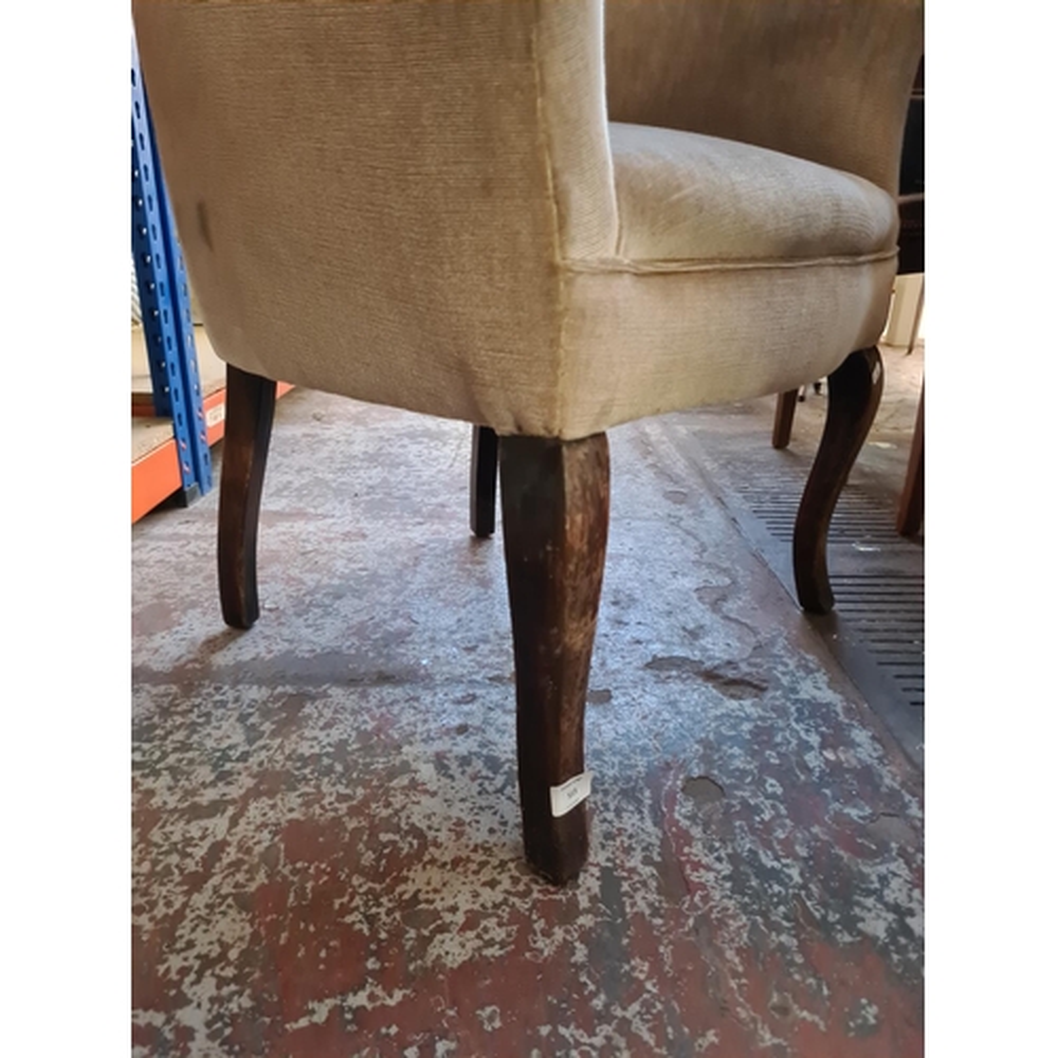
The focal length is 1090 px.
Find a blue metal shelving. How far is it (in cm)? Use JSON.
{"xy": [166, 297], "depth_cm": 156.5}
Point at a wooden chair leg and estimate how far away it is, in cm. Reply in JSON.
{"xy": [555, 625], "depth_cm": 77.6}
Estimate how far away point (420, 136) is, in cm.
70.0
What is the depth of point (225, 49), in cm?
79.8
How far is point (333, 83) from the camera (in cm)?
72.8
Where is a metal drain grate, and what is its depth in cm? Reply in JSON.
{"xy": [853, 568], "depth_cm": 144.4}
